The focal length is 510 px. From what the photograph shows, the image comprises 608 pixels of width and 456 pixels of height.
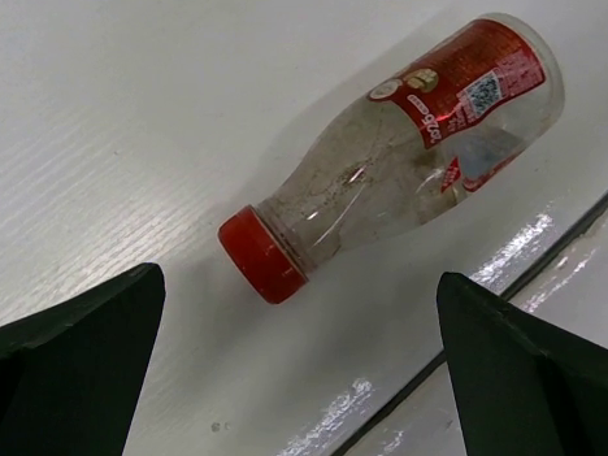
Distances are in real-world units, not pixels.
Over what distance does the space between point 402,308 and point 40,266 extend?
15.8 centimetres

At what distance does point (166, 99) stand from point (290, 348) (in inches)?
4.84

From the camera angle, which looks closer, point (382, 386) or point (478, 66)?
point (478, 66)

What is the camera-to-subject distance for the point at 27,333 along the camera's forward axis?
0.309 ft

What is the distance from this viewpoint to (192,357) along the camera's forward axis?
0.22 metres

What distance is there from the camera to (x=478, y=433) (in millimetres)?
111

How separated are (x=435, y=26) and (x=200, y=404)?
0.21 m

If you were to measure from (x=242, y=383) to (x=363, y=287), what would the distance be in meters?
0.07

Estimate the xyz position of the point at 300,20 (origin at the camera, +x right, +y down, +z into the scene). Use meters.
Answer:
(-0.001, -0.096, 0.234)

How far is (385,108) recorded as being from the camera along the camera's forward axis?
0.19 meters

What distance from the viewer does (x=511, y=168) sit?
0.805ft

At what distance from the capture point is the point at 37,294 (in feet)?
0.71

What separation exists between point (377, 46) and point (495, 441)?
189mm

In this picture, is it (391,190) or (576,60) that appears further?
(576,60)

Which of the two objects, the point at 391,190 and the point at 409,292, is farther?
the point at 409,292

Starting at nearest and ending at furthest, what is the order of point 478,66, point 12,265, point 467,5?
point 478,66 → point 12,265 → point 467,5

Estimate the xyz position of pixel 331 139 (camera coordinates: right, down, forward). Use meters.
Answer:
(0.011, -0.034, 0.198)

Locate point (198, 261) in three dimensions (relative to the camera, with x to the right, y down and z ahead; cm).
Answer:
(-4.6, 1.5, 22.4)

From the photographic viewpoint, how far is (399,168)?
192 millimetres

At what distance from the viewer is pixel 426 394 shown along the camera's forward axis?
0.23 m

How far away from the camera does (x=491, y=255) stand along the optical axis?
242 millimetres

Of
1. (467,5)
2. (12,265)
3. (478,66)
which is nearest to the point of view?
(478,66)

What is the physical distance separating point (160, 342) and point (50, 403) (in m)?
0.13
